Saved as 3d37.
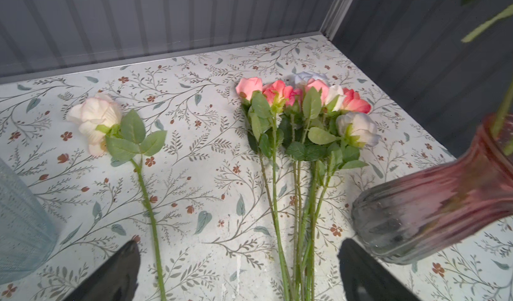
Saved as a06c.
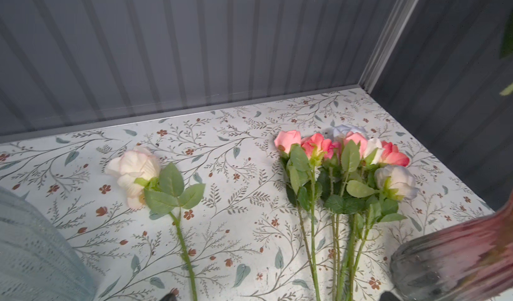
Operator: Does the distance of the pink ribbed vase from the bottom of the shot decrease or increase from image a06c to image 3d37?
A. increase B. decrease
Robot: A
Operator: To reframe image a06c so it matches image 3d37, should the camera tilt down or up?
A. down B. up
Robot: A
